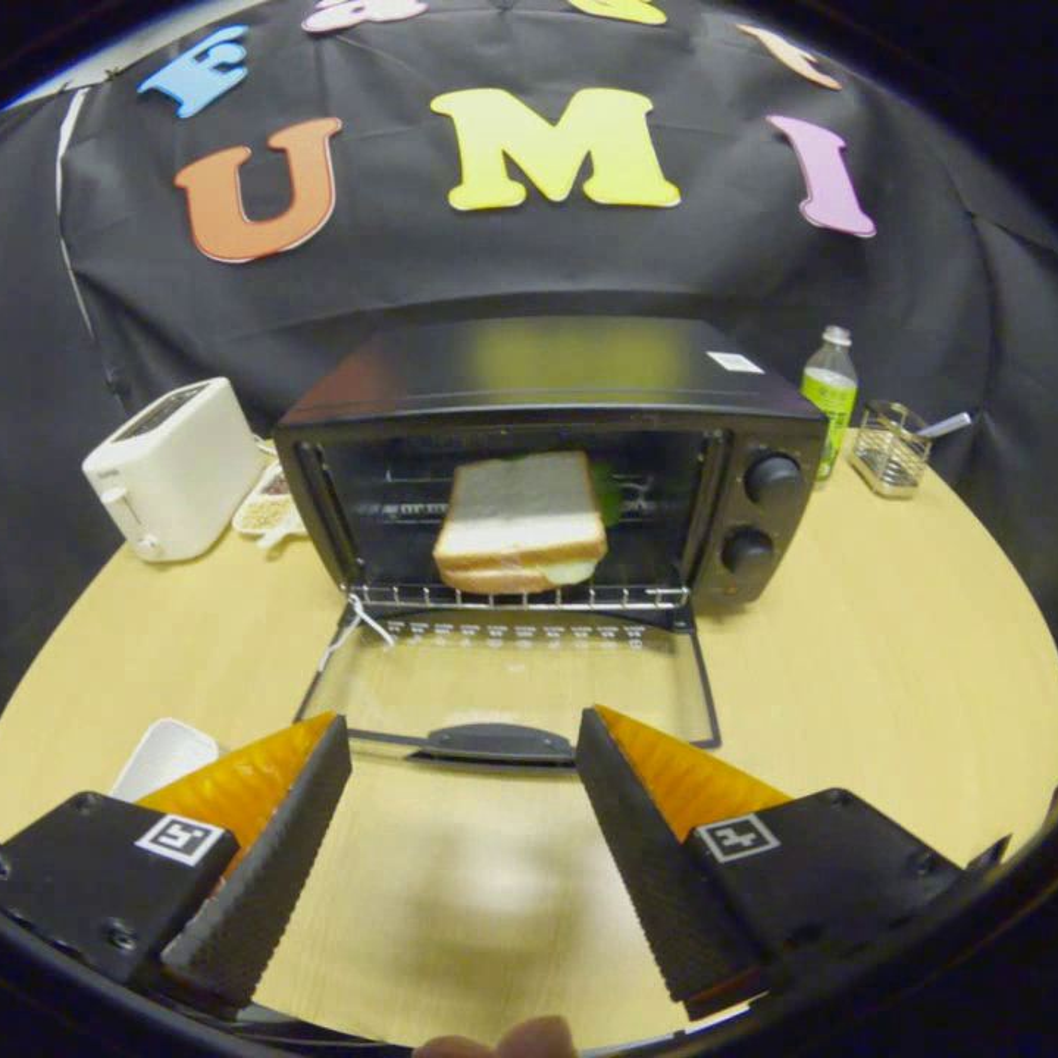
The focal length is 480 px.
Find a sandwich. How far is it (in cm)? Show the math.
Position in the image: (525, 523)
Edge pixels: (437, 537), (603, 514)
Size in the image = sqrt((603 - 437)**2 + (537 - 514)**2) = 168 px
Real size ~ 10.1 cm
Depth = focal length * real size / size in the image = 480 * 10.1 / 168 = 28.9 cm
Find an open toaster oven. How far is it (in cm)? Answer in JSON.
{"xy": [553, 368], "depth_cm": 27.2}
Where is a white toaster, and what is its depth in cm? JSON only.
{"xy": [171, 469], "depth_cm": 40.8}
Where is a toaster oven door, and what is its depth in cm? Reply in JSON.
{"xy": [513, 679], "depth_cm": 31.7}
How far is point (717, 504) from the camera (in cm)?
25.4
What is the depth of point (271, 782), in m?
0.100
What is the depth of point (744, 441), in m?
0.222
